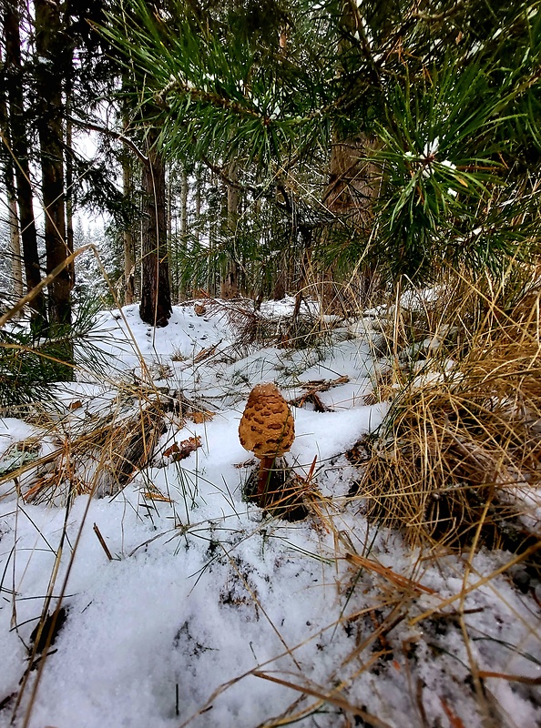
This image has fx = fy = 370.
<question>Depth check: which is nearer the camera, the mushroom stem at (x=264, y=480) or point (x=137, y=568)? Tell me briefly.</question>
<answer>It's point (x=137, y=568).</answer>
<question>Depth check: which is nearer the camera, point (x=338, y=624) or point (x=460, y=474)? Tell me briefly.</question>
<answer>Point (x=338, y=624) is nearer the lens.</answer>
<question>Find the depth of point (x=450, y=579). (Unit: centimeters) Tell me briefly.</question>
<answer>Looks like 24.7 cm.</answer>
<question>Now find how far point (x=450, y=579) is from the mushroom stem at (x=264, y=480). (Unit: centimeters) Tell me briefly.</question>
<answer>16.1 cm or so.</answer>
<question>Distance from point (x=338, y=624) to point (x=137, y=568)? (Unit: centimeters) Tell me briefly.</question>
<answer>Estimated: 15.5 cm.</answer>
